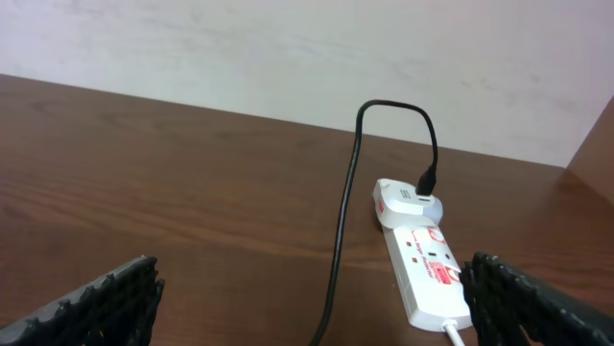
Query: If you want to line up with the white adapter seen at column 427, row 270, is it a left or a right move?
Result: Right, no doubt.
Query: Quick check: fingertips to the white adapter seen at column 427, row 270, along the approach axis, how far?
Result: Still 6.1 in.
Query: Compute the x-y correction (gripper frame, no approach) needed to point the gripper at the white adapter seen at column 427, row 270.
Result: Go 4.5 in right and 5.3 in down.
